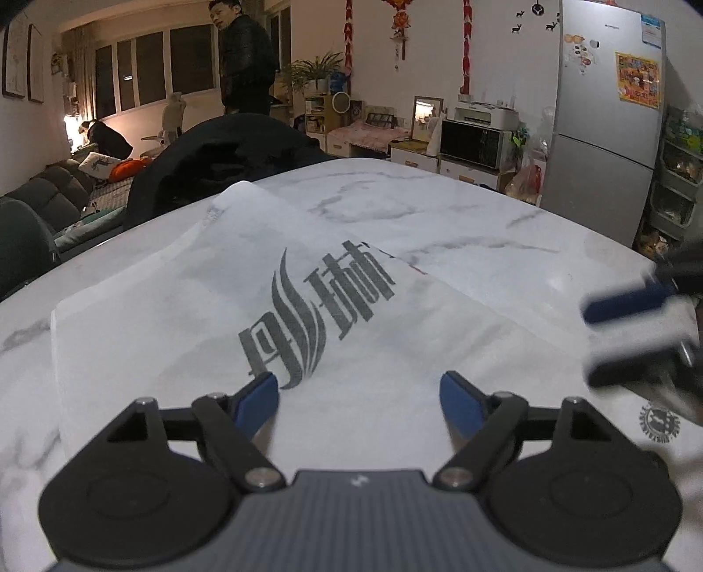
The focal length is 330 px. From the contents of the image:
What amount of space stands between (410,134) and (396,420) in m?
2.811

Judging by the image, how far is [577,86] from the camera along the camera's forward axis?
1043 mm

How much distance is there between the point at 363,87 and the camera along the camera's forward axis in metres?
2.700

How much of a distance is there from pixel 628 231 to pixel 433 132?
1467 millimetres

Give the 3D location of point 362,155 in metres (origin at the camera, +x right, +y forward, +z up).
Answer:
(0.009, 2.799, 1.357)

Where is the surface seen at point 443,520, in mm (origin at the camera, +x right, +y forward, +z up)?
(14, 45, -36)

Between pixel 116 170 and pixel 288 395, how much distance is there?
10.721 feet

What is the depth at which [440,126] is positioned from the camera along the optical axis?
196.1cm

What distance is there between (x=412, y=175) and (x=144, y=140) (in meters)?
4.112

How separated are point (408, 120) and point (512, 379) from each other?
113.51 inches

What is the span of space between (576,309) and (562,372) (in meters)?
0.085

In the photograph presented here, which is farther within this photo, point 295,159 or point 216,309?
point 295,159

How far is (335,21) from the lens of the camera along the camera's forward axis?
8.127 ft

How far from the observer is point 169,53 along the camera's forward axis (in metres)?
3.002

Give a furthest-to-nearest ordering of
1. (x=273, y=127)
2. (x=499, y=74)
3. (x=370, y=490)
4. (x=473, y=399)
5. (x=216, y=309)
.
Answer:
(x=499, y=74) → (x=273, y=127) → (x=216, y=309) → (x=473, y=399) → (x=370, y=490)

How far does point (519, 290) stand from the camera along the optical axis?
0.241 metres

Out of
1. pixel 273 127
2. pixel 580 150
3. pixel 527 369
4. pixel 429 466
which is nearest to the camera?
pixel 429 466

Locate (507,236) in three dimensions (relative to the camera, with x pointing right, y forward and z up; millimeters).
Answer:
(154, 316, 71)

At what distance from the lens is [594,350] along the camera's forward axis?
18.4 centimetres

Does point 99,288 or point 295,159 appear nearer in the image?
point 99,288

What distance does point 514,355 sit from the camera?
17.3cm

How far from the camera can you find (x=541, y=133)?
1720mm

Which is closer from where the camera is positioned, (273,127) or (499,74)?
(273,127)
